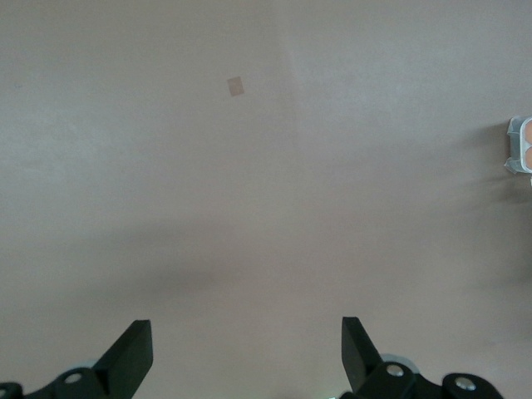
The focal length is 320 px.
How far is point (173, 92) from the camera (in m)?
0.559
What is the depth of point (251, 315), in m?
0.629
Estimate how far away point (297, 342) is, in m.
0.640
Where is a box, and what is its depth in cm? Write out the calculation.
Location: (519, 145)
Endpoints: (518, 116), (518, 171)
Size in pixels = 171 - 116 = 55 px
Real size: about 9.7 cm
Depth = focal length * real size / size in pixels = 320 * 9.7 / 55 = 56.4 cm
